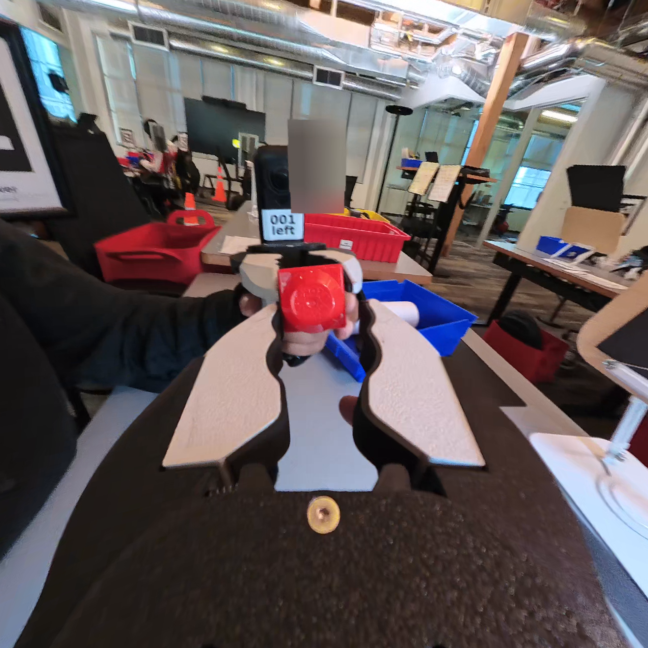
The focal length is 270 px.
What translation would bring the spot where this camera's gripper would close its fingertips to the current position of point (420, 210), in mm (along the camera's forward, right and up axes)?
(3739, 1372, 1609)

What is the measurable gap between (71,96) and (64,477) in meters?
7.337

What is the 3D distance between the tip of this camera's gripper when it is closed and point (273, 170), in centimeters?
15.9

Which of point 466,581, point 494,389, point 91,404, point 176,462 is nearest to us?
point 466,581

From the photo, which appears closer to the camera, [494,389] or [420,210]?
[494,389]

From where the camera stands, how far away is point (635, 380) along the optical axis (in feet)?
1.032

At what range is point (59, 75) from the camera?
14.231 feet

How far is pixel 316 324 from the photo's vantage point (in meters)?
0.117

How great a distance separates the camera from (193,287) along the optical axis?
70.9 cm

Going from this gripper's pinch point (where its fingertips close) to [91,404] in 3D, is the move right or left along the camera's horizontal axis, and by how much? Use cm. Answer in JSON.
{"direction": "left", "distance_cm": 59.6}

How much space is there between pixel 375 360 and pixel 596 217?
2237mm

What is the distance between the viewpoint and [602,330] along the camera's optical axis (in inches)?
14.88

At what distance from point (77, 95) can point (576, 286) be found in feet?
25.119

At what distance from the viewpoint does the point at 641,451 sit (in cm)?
123.1

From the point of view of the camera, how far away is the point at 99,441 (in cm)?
32.9

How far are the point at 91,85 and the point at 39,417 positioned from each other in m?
7.341

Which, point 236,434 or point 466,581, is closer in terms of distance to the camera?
point 466,581

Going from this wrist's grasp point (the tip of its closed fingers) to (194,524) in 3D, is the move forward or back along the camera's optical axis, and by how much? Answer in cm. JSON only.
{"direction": "back", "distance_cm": 9.6}

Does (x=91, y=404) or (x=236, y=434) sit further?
(x=91, y=404)

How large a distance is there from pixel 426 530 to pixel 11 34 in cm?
85.3

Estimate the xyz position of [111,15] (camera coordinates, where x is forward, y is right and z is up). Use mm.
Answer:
(4093, -3193, 4651)

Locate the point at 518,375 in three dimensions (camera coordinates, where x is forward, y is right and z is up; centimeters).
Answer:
(58.3, 41.8, -11.0)

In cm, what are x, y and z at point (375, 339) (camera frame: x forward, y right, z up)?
(10.1, 1.9, -0.6)

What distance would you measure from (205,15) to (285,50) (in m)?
1.232

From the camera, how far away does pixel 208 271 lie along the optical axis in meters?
0.856

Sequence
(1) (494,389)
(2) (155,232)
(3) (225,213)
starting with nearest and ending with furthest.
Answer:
1. (1) (494,389)
2. (2) (155,232)
3. (3) (225,213)

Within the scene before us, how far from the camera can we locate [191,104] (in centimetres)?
475.9
